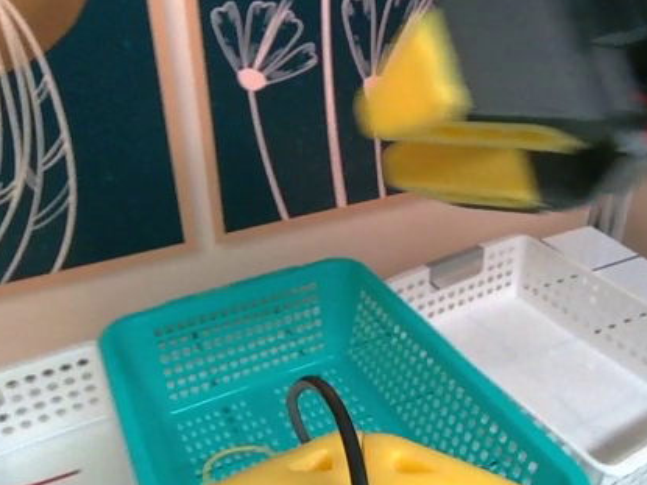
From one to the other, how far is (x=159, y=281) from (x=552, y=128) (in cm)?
56.8

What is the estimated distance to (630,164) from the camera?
0.652 feet

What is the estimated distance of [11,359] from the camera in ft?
2.113

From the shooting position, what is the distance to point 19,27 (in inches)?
20.39

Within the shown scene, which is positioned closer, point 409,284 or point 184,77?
point 184,77

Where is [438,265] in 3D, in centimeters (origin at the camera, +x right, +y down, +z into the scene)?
(12.6, 2.5, 66.5)

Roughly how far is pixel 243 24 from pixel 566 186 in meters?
0.434

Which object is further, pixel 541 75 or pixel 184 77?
pixel 184 77

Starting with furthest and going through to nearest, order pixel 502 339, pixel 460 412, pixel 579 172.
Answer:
pixel 502 339
pixel 460 412
pixel 579 172

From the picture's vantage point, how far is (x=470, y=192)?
0.247m

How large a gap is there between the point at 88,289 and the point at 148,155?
156 millimetres

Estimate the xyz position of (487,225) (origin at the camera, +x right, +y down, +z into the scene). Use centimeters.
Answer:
(22.7, -2.4, 84.5)

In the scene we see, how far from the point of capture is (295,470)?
0.079 m

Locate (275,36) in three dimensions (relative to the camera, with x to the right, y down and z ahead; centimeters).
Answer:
(-4.7, -20.3, 61.0)

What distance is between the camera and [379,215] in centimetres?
76.1

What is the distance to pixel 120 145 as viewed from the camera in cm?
59.5

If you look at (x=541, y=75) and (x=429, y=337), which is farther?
(x=429, y=337)

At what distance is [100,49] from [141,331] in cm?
25.3

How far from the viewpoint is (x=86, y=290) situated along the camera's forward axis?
645 mm

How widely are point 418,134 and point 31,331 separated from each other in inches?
22.50

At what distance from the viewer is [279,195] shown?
0.691 metres

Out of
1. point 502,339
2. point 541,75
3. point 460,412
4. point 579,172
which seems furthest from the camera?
point 502,339

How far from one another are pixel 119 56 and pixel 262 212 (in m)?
0.221
